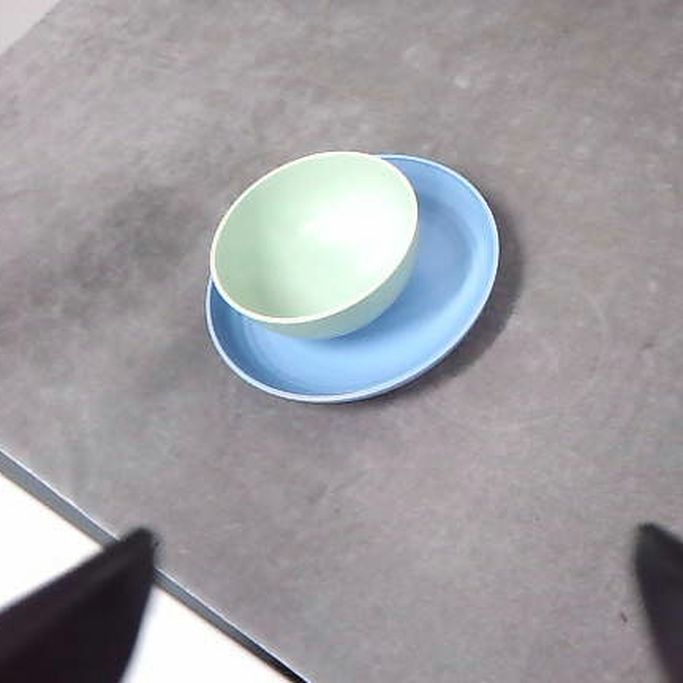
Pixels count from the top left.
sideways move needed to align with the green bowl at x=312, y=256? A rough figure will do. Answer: Left: 6 centimetres.
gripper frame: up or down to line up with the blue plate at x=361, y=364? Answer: Down.
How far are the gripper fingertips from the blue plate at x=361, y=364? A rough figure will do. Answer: 32 centimetres.
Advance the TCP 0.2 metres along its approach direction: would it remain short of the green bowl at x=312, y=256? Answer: Yes.
